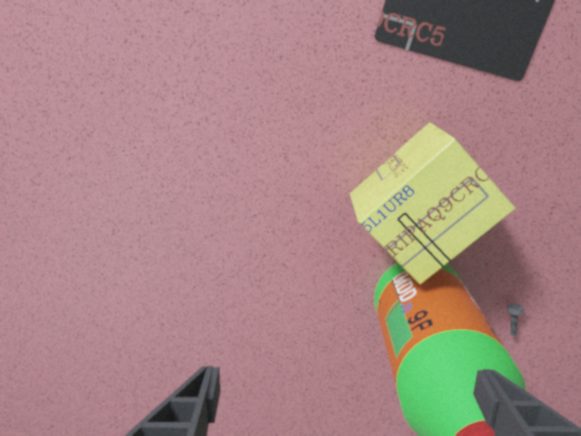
[request] What distance is there between the bolt at <515, 314> and the card at <467, 31>? Round it. Say it as you would aloud.
[reply] seventeen centimetres
[request] I'm checking: the card at <467, 31> further than 60 centimetres from the camera? True or false?
[reply] false
[request] What is the depth value of the box at <428, 203>? Round it. Say it as you would aloud.
[reply] twenty-five centimetres
[request] How distant is the spot at <177, 165> from the bottle at <438, 351>? Round it. Say it as you would aloud.
[reply] eighteen centimetres
[request] How far is the box at <428, 203> located from the spot at <96, 46>? Round it. Say it as you would aloud.
[reply] twenty centimetres
[request] What's the z-distance of the bolt at <515, 314> from the camera? Round it. Say it as you would aloud.
[reply] thirty-two centimetres
[request] closest to cam between the spot at <177, 165> and the bottle at <438, 351>?
[reply] the bottle at <438, 351>
